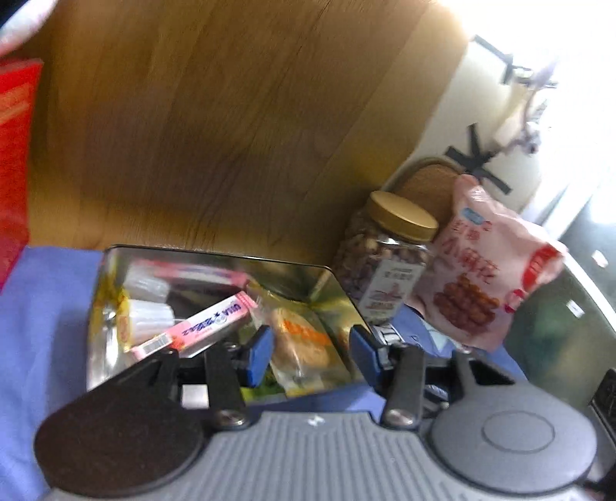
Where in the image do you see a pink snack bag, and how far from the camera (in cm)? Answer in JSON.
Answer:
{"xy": [485, 270], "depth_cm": 36.9}

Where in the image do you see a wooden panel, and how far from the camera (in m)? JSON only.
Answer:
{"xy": [231, 127], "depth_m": 0.245}

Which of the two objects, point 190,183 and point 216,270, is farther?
point 190,183

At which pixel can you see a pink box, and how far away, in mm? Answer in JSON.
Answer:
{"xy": [200, 324], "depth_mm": 205}

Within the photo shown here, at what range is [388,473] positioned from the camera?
4.1cm

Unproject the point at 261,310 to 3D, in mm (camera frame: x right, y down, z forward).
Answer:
(-46, 38, 241)

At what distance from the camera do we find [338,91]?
0.804ft

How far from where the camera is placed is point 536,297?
488 millimetres

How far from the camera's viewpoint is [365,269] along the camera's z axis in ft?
1.057

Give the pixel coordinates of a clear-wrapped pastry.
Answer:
[304,339]

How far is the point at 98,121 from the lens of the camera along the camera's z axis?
18.7 centimetres

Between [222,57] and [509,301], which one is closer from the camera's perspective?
[222,57]

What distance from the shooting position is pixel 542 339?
18.20 inches

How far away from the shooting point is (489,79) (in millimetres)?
281

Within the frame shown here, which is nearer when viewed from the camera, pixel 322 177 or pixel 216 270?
pixel 216 270

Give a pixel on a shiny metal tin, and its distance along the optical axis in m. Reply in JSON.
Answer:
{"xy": [216, 258], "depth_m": 0.224}

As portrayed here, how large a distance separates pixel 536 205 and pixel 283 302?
23.41 inches

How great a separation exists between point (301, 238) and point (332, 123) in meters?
0.158

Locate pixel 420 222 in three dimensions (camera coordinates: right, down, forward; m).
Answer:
(0.117, -0.047, 0.303)

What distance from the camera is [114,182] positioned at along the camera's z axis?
235mm

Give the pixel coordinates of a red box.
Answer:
(15, 162)

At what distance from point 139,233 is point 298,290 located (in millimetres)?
196

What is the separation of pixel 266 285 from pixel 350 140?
0.177 meters
